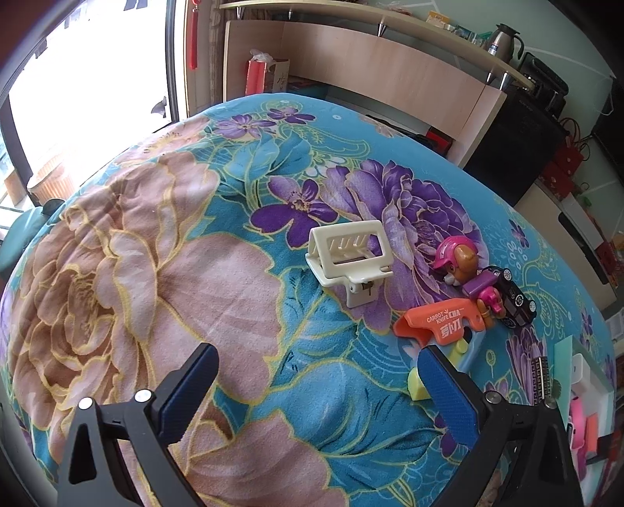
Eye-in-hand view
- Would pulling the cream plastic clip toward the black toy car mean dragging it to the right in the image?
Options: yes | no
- yes
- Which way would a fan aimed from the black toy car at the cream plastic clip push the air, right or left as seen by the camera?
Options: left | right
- left
